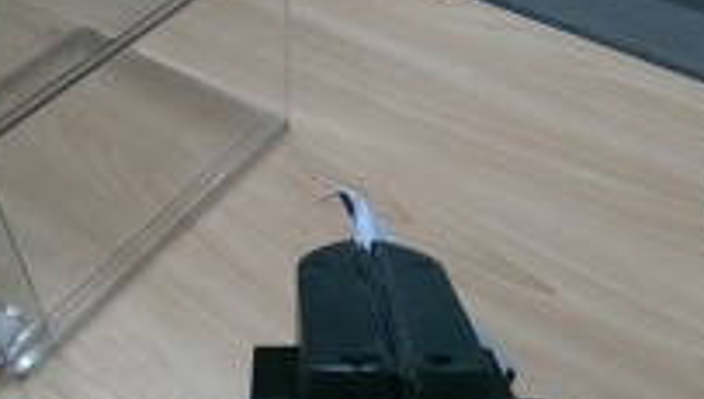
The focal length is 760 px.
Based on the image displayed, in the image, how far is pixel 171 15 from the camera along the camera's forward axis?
276mm

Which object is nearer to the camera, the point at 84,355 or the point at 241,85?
the point at 84,355

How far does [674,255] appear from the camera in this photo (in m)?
0.352

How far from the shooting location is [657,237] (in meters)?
0.358

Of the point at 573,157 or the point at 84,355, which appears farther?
the point at 573,157

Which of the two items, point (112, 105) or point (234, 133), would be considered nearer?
point (112, 105)

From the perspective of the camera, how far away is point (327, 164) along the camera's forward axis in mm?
381

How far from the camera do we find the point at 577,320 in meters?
0.324

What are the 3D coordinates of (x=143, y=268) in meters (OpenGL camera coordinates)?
(-0.093, -0.031, -0.330)

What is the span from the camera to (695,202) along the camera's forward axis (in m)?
0.376

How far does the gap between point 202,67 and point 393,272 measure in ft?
0.732

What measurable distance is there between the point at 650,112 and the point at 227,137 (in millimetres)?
228

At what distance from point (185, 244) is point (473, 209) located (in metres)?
0.137

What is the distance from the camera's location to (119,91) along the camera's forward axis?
10.62 inches

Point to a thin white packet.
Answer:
[355, 206]

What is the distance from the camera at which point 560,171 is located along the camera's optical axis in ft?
1.264

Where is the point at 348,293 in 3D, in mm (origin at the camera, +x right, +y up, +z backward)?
(-1, -12, -99)

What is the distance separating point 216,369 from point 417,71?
0.716 ft
